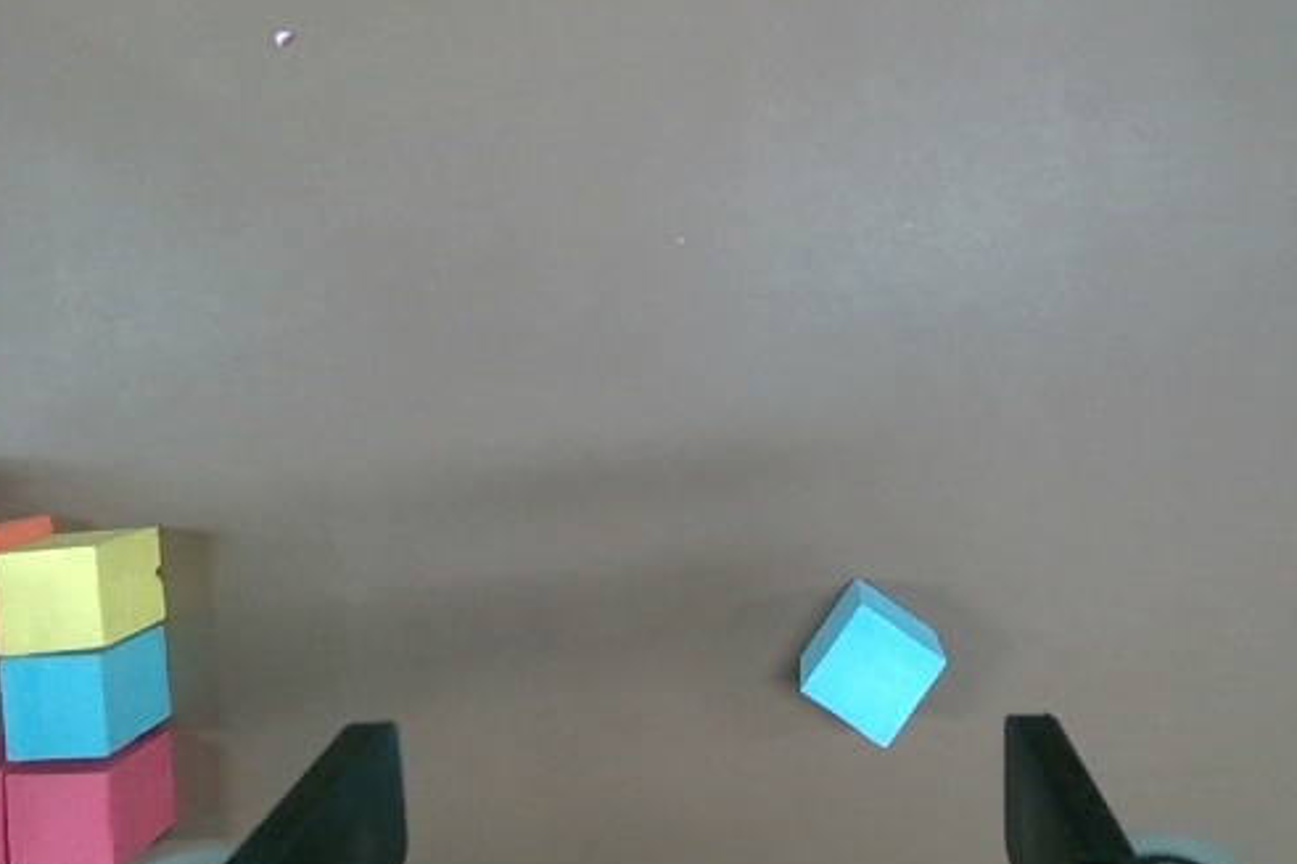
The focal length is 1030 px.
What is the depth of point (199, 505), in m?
0.631
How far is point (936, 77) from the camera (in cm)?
60.9
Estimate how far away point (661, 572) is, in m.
0.626
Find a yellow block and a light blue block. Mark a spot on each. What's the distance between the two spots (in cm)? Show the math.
Yellow block: at (67, 590), depth ≈ 57.0 cm
Light blue block: at (85, 704), depth ≈ 57.1 cm
Gap across the image ≈ 6.5 cm
Depth gap = 57.1 - 57.0 = 0.1 cm
Total distance = √(gap across the image² + depth gap²) = √(6.5² + 0.1²) = 6.5 cm
